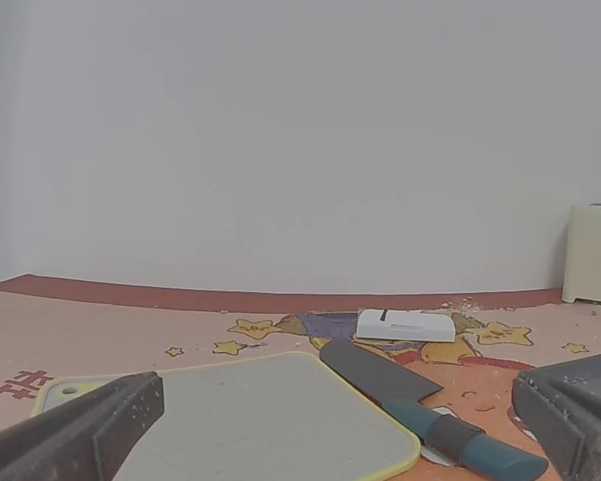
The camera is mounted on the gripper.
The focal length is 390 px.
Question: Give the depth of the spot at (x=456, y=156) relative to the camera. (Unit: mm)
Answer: 610

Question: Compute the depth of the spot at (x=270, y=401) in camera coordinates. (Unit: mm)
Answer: 309

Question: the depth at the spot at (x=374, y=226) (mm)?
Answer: 632

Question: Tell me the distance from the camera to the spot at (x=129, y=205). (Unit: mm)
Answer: 653

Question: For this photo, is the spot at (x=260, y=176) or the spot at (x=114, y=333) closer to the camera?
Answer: spot at (x=114, y=333)

